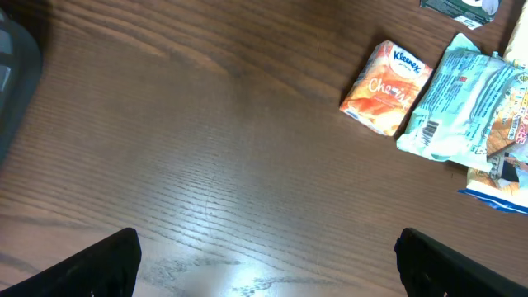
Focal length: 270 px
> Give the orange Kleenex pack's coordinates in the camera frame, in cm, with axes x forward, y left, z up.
(23.9, -11.5, 6.7)
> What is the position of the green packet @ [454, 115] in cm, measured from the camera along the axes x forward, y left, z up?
(24.0, -17.0, 3.0)
